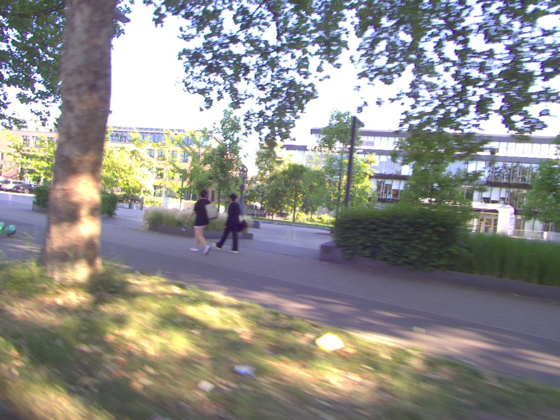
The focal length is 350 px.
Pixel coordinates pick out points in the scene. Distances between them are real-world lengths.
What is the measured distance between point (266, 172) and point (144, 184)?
599 inches

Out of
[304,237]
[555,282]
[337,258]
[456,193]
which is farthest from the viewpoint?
[304,237]

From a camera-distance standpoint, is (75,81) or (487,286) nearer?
(75,81)

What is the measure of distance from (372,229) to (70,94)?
691 cm

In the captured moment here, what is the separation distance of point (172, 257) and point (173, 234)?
487 cm

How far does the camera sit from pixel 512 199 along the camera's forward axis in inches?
2187

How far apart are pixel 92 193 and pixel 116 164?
37.9 m

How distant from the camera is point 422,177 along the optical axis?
17.1 meters

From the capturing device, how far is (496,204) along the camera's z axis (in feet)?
140

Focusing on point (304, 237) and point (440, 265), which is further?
point (304, 237)

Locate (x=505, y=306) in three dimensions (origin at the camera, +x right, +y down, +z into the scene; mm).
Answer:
(4047, 1670, 6125)

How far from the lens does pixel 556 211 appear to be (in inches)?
680

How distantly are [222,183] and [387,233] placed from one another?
1255cm

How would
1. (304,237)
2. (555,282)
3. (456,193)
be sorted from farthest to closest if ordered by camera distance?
(304,237), (456,193), (555,282)

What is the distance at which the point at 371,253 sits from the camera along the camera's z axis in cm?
873

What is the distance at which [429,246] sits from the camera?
319 inches

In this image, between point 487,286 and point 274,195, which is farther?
point 274,195

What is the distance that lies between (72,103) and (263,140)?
7.98m

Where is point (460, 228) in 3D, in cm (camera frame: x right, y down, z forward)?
(417, 41, 794)

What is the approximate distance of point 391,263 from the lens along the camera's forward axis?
27.7ft

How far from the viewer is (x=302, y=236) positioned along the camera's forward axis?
59.2 ft

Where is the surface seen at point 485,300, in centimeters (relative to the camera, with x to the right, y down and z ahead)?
(392, 166, 652)

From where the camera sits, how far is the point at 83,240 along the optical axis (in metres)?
4.25
